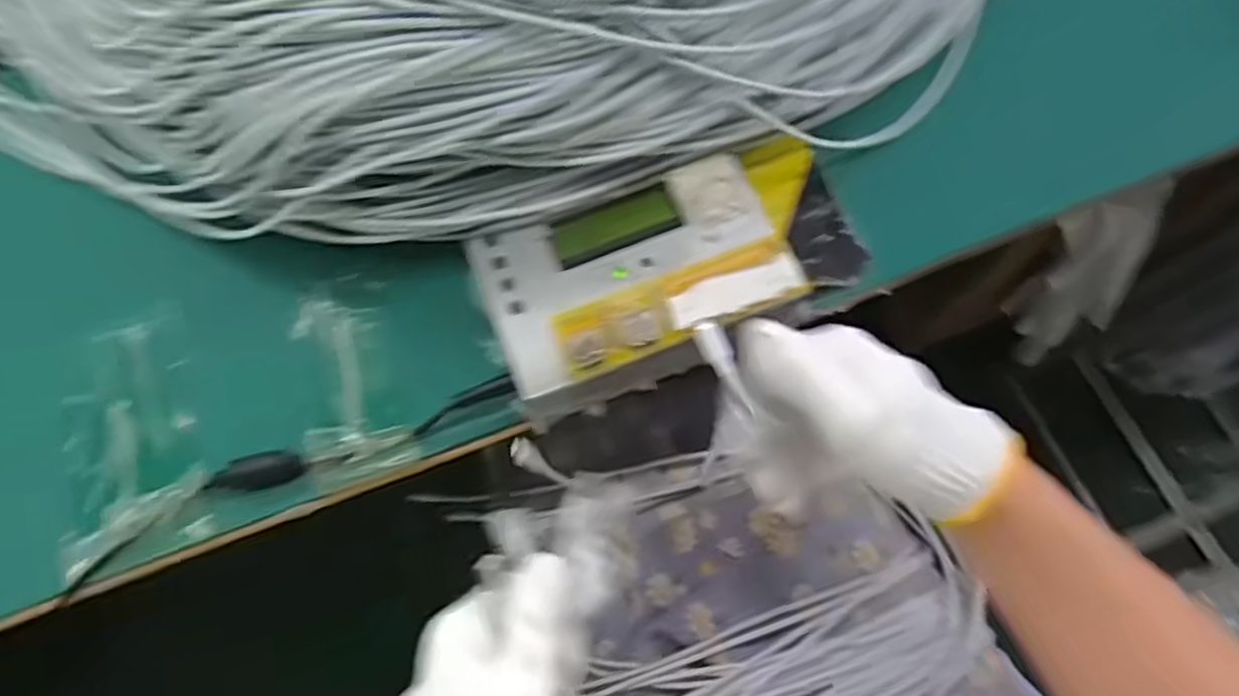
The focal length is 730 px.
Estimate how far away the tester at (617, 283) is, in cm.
35.4
